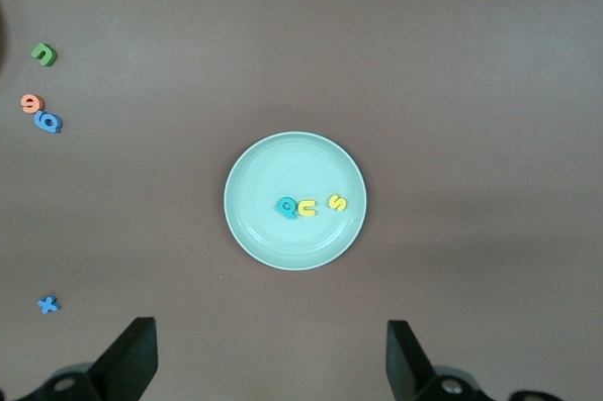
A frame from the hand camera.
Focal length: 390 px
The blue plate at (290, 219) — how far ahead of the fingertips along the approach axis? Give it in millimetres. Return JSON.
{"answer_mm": 405}

